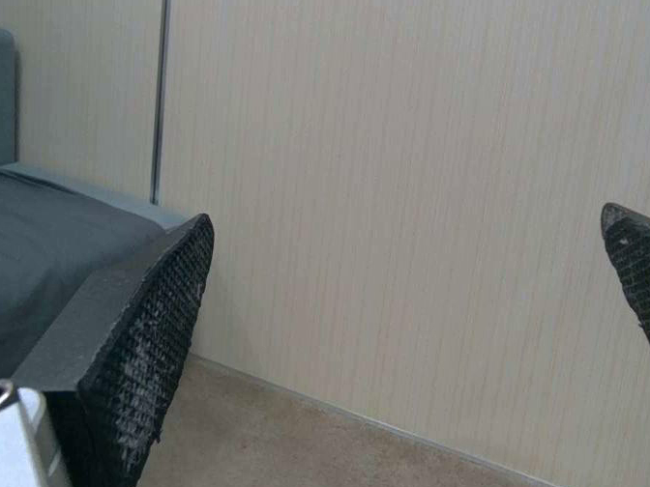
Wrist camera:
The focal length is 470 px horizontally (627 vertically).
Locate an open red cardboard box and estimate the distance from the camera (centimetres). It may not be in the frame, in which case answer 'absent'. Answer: absent
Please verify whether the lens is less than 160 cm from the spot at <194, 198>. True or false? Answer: True
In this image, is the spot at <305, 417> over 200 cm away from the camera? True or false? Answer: False
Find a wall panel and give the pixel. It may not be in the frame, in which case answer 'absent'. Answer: <482, 108>
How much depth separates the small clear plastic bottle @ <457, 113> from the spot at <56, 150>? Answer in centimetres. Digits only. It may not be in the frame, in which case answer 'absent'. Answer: absent
